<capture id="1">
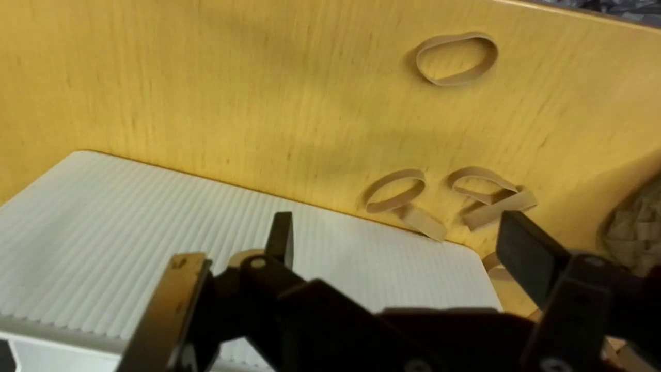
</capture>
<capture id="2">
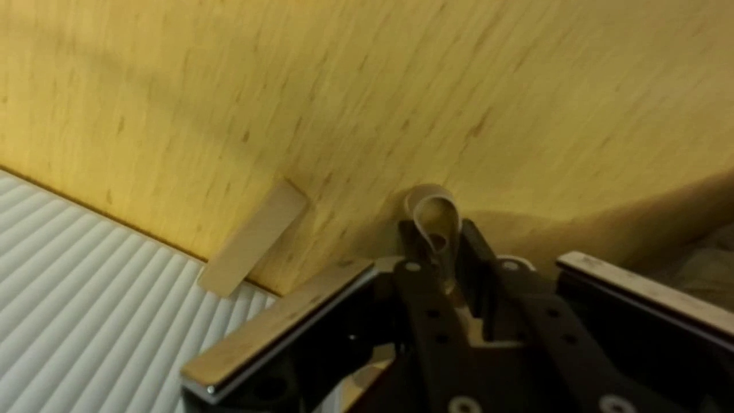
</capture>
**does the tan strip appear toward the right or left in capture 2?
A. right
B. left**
B

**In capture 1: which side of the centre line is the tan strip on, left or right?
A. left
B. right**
B

